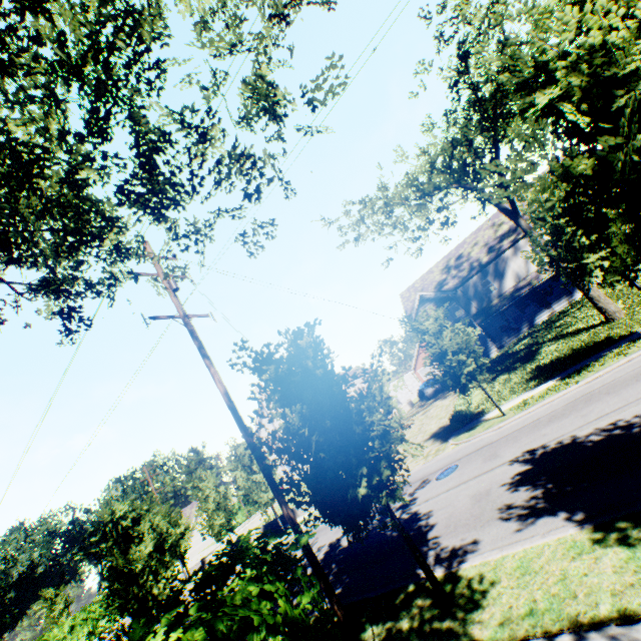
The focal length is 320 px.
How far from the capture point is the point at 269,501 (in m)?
22.5

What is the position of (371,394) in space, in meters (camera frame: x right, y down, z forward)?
(1.21, 1.75, 7.64)

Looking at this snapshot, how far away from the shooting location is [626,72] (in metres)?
3.31

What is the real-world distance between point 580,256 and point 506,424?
7.39m

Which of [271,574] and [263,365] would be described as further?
[263,365]

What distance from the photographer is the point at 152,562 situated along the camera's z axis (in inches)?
480

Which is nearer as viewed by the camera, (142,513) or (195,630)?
(195,630)

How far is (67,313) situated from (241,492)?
2018 cm

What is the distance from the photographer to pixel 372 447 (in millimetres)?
7062

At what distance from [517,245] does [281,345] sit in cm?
2935

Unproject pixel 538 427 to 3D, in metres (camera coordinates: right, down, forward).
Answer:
(7.73, 3.78, 11.37)

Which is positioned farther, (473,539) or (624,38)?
(473,539)

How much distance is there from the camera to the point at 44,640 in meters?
32.1

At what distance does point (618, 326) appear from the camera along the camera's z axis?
1608cm

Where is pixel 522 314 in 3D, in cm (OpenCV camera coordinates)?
(1808, -49, 2872)

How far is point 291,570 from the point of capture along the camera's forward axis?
356 cm

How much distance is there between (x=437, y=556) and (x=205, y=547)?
62.9 metres

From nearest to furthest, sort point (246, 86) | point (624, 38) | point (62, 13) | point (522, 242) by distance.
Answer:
point (624, 38) < point (62, 13) < point (246, 86) < point (522, 242)

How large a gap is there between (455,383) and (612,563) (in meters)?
10.9

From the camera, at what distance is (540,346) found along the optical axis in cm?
2114

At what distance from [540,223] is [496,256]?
28.2 meters

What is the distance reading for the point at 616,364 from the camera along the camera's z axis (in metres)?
11.9

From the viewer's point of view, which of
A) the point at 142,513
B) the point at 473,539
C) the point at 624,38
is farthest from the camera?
the point at 142,513
